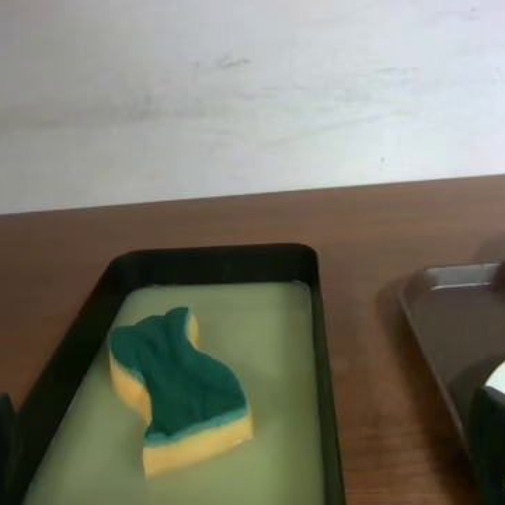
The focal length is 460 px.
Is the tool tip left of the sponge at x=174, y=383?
no
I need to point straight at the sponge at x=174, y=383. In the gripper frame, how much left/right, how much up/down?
Go 4.4 cm to the left and 12.6 cm down.
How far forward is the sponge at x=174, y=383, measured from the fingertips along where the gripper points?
About 15.0 cm, forward only.
